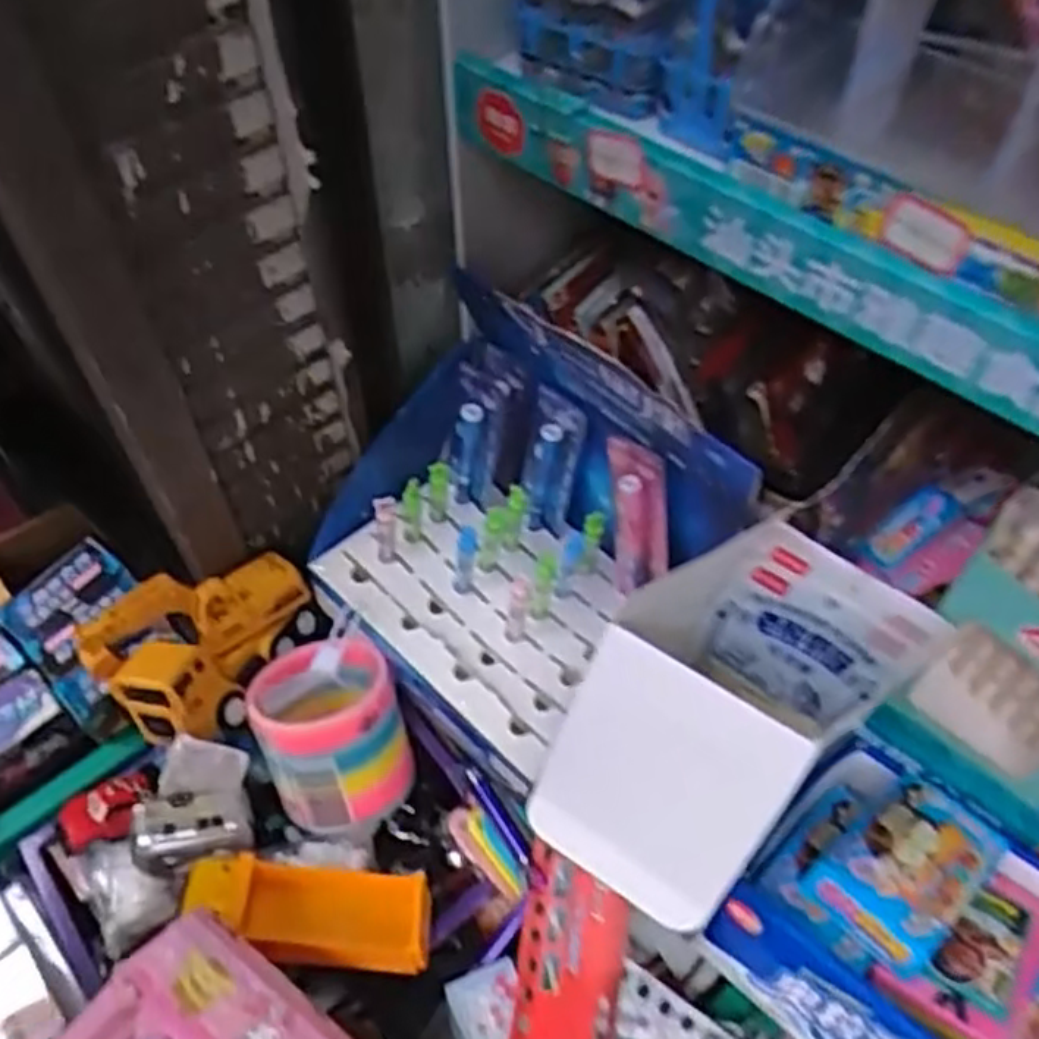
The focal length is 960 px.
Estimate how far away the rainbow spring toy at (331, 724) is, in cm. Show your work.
Edges: (305, 645), (358, 838)
Physical size ≈ 12.7 cm
Size in pixels = sqrt((358 - 305)^2 + (838 - 645)^2) = 200 px
Distance = focal length * physical size / size in pixels = 960 * 12.7 / 200 = 61.0 cm
